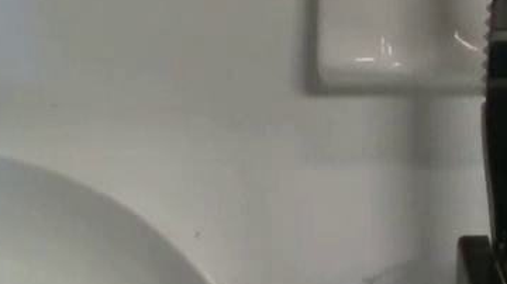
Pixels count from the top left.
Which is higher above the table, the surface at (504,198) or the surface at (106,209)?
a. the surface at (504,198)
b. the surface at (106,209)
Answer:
a.
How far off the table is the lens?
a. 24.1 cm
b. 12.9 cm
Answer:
a.
